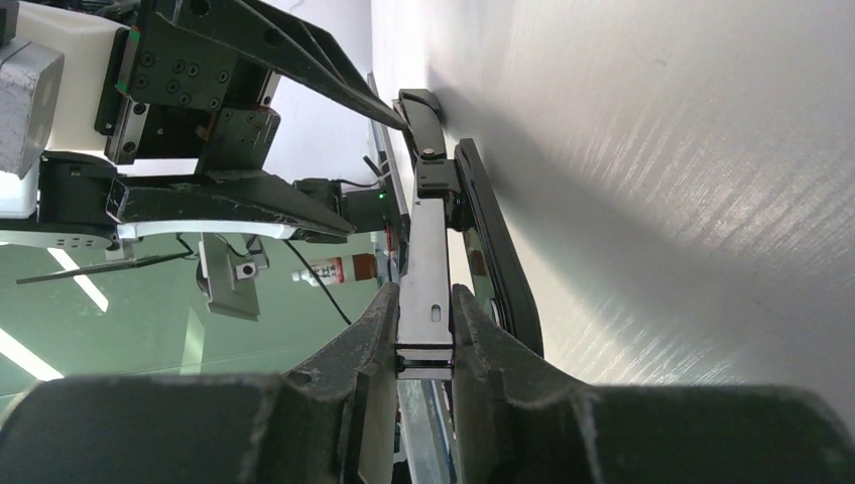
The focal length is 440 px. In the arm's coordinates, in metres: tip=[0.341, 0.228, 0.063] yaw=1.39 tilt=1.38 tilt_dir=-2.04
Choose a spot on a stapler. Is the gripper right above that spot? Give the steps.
Stapler: at (424, 242)
Going straight down, the gripper lands at: (494, 282)
Error right in the picture ~ -0.020 m
Error up in the picture ~ 0.007 m
Picture right, in the arm's axes = (cos(yaw), sin(yaw)) = (cos(1.39), sin(1.39)) = (0.180, 0.984)
Picture up, in the arm's axes = (-sin(yaw), cos(yaw)) = (-0.984, 0.180)
Move = error right * picture right + error up * picture up = -0.020 * (0.180, 0.984) + 0.007 * (-0.984, 0.180) = (-0.010, -0.018) m
Target = tip + move = (0.341, 0.228) + (-0.010, -0.018) = (0.331, 0.210) m
Distance to move = sqrt((-0.010)**2 + (-0.018)**2) = 0.021 m
Lined up (within 0.02 m)? 0.021 >= 0.02, so no
